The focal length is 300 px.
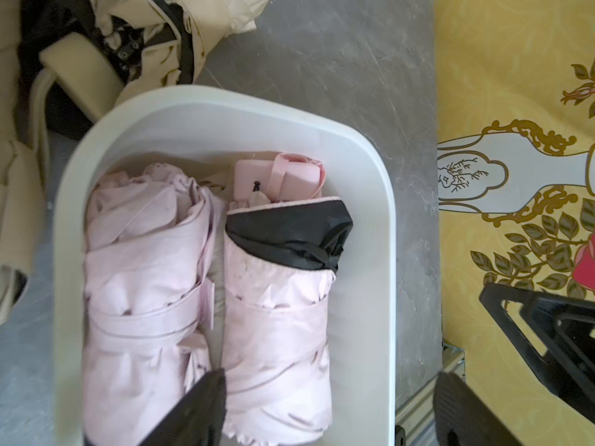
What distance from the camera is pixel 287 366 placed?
17.4 centimetres

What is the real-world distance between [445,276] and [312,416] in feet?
1.551

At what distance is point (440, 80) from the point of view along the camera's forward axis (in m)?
0.532

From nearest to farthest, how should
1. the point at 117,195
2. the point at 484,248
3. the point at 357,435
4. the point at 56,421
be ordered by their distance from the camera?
the point at 56,421 < the point at 117,195 < the point at 357,435 < the point at 484,248

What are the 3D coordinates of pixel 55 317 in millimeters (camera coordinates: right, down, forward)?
(-68, 25, 93)

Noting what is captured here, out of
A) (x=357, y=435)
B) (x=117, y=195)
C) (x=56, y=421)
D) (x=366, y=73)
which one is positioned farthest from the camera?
(x=366, y=73)

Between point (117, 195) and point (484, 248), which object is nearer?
point (117, 195)

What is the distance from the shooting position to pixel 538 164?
432mm

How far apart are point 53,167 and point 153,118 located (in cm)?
13.1

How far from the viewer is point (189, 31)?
0.193m

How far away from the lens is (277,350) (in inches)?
6.74

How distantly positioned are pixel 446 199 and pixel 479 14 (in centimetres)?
29.3

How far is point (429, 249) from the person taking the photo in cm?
47.6

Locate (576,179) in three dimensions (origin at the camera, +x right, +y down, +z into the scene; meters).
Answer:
(0.398, -0.057, 0.397)

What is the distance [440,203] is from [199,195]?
0.510 meters

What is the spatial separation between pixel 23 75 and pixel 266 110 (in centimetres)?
14.2

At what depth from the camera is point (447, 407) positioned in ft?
0.270

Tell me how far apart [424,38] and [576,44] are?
20.5 cm

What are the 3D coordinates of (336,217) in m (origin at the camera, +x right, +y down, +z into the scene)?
(0.025, -0.004, 0.189)

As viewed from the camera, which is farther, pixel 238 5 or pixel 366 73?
pixel 366 73

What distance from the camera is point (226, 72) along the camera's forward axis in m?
0.266

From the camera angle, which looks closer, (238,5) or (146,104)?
(146,104)

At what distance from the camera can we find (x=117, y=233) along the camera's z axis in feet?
0.476
